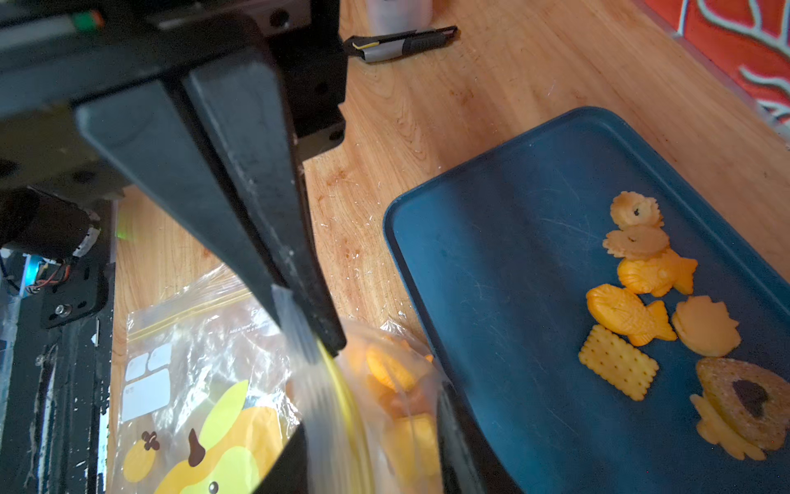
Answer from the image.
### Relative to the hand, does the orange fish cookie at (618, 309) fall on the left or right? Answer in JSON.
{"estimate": "right"}

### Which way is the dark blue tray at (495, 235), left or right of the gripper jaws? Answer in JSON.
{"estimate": "right"}

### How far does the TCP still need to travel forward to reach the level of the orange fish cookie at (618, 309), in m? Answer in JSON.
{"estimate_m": 0.11}

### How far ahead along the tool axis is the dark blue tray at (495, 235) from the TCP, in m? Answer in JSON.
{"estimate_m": 0.18}

